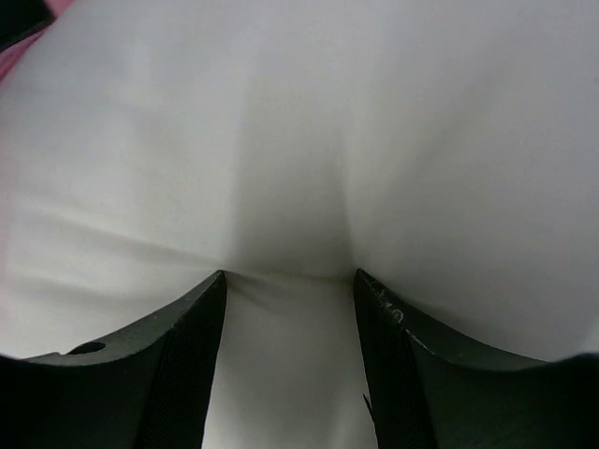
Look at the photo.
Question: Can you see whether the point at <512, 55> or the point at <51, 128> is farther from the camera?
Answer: the point at <51, 128>

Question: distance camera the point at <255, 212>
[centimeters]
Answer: 14.5 centimeters

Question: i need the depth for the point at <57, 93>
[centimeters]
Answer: 15.1 centimeters

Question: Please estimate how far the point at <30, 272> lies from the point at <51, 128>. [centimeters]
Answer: 6.3 centimeters

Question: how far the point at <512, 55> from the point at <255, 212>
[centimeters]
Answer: 10.9 centimeters

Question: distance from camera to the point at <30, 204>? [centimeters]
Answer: 15.5 centimeters

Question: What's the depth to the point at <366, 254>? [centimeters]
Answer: 14.3 centimeters

